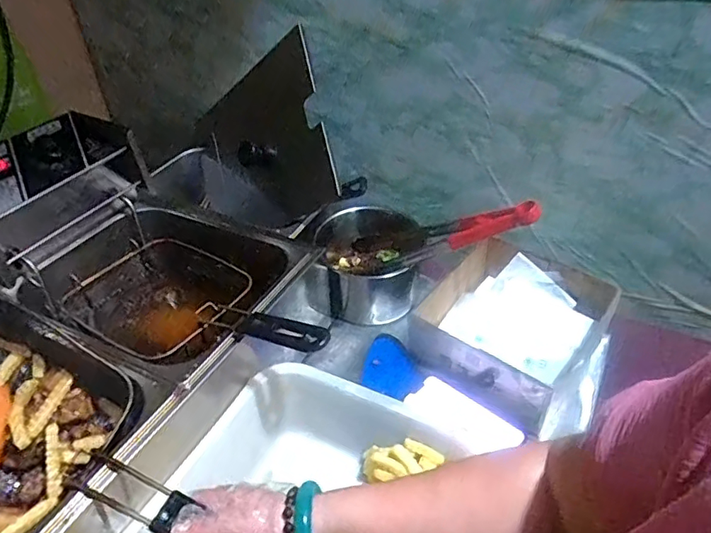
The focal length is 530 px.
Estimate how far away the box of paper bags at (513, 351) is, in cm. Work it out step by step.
Edge pixels: (408, 329), (593, 403)
Physical size ~ 28.4 cm
Apparent size = sqrt((593 - 408)**2 + (403 - 329)**2) = 199 px
Distance = focal length * physical size / apparent size = 530 * 28.4 / 199 = 75.6 cm
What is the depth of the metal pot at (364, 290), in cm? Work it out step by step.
Edge pixels: (360, 206), (360, 326)
Physical size ~ 19.7 cm
Apparent size = 326 - 206 = 120 px
Distance = focal length * physical size / apparent size = 530 * 19.7 / 120 = 87.0 cm
